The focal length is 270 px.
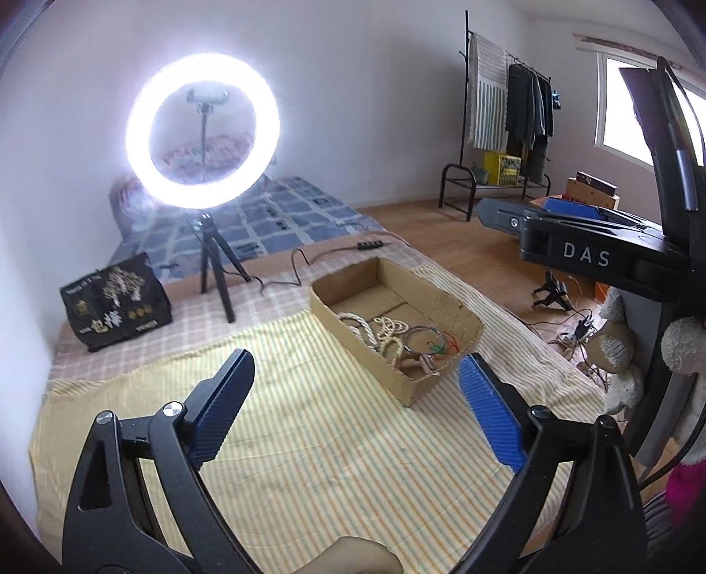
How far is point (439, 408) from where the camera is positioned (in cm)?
32.4

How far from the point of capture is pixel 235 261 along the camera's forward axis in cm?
53.0

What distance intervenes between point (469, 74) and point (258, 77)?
6.085 ft

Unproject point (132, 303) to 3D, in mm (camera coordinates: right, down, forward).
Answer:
(-425, 48, 392)

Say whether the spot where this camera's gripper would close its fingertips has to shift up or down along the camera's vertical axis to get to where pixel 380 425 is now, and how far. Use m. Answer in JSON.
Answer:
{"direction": "down", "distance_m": 0.151}

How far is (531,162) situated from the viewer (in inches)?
76.63

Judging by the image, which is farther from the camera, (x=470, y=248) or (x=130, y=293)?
(x=470, y=248)

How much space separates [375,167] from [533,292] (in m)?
1.381

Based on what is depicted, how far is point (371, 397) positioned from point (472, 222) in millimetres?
1787

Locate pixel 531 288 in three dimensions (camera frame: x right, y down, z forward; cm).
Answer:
(86.2, 4.9, 112.6)

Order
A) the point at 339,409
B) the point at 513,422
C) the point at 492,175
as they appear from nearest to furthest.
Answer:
1. the point at 513,422
2. the point at 339,409
3. the point at 492,175

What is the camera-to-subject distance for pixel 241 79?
0.309 m

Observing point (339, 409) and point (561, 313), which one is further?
point (561, 313)

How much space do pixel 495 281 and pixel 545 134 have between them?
159.4 centimetres

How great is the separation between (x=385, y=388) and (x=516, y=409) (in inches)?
12.20

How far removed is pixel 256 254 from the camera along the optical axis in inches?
28.35

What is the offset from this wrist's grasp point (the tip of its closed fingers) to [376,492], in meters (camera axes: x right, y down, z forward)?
(0.024, 0.200, 0.100)

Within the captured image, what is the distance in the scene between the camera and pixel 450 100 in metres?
1.822

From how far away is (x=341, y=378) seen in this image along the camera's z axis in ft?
1.208

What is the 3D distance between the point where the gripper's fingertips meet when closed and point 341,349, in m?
0.298

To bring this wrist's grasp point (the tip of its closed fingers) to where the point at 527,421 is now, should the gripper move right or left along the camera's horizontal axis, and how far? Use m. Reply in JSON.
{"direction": "right", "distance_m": 0.051}

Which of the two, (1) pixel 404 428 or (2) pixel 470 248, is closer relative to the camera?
(1) pixel 404 428

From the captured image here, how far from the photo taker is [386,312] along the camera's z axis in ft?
1.591

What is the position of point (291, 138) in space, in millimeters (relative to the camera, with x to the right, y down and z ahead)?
(-391, -879, 1518)

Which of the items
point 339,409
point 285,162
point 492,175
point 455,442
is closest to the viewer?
point 455,442

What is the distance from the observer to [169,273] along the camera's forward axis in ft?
2.036

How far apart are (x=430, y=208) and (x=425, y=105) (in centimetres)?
84.6
